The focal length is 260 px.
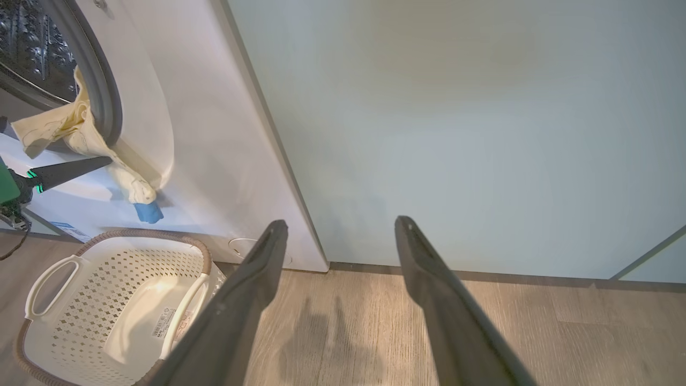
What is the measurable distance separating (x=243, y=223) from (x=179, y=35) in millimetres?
255

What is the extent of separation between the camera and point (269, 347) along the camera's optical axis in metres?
0.446

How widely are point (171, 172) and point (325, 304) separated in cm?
33.2

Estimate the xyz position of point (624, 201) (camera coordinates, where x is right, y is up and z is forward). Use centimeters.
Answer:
(27.6, -0.5, 24.2)

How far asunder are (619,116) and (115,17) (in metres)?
0.386

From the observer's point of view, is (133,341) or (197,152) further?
(133,341)

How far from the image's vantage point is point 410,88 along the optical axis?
0.607 feet

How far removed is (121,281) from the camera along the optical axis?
1.678ft

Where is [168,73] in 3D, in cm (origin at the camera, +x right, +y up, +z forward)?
(-14.0, 9.8, 20.2)

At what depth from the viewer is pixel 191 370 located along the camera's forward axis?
2.06 inches

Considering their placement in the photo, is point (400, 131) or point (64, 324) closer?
point (400, 131)

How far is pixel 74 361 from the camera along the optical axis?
0.421 m

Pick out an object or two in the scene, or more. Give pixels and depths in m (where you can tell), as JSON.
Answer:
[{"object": "steel drum", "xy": [32, 49]}, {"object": "basket", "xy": [123, 236], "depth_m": 0.458}, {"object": "clothes", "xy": [81, 133], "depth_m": 0.293}]

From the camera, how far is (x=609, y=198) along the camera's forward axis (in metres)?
0.241

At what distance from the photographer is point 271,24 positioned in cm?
16.4

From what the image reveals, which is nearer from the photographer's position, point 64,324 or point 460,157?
point 460,157

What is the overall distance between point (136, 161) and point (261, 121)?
21.4 centimetres

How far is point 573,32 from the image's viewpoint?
0.143 m
